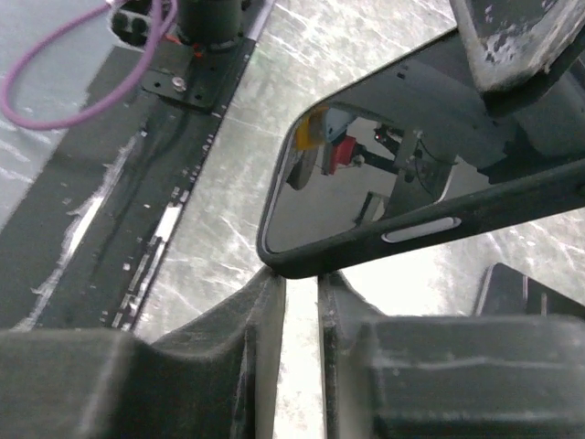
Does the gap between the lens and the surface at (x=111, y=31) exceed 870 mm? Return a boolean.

false

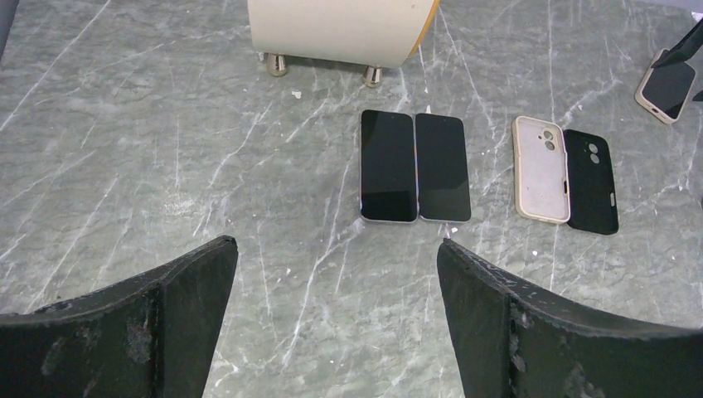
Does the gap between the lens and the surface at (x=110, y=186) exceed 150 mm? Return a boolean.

true

